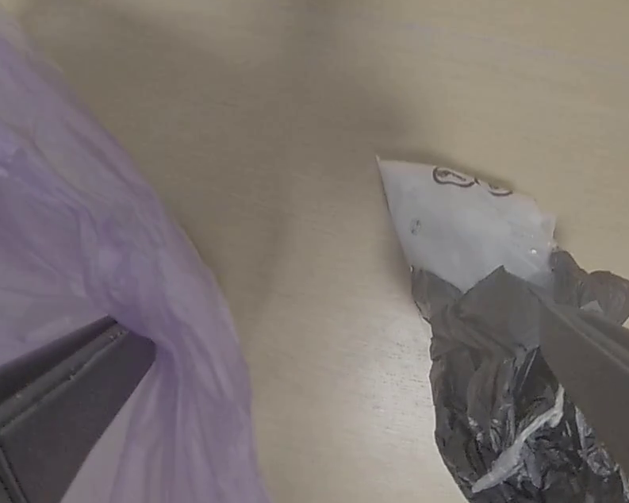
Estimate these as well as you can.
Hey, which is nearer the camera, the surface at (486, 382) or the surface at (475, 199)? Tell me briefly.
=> The surface at (486, 382) is the nearer one.
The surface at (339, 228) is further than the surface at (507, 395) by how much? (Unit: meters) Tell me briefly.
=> Approximately 0.154 m.
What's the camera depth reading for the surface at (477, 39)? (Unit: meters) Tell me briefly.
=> 0.251 m.
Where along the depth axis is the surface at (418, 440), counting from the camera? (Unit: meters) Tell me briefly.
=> Maybe 0.274 m.
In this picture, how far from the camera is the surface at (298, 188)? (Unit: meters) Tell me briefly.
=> Approximately 0.276 m.
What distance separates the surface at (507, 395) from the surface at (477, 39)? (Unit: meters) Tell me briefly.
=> Best guess: 0.240 m.
